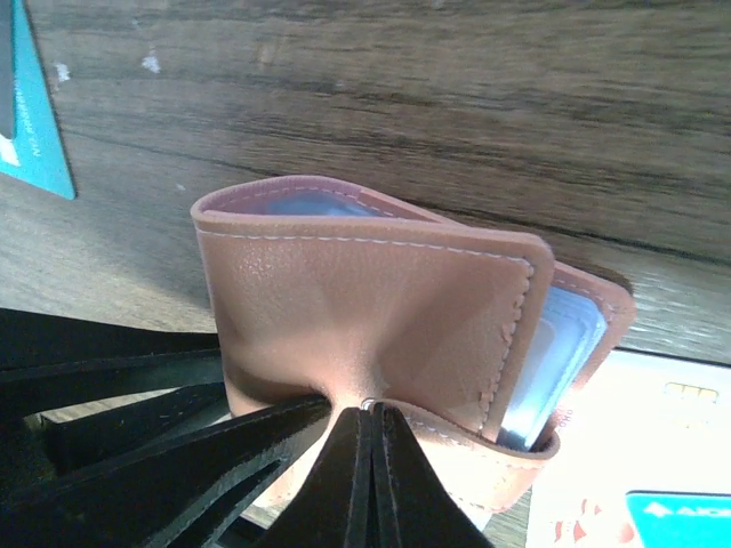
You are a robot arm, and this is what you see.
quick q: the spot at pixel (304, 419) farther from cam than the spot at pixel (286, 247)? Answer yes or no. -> Yes
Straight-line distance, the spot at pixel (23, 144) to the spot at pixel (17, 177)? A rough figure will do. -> Approximately 16 mm
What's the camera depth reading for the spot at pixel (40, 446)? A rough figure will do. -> Approximately 97 mm
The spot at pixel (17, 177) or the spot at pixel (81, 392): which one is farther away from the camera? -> The spot at pixel (17, 177)
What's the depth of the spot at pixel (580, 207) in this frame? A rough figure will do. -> Approximately 79 mm
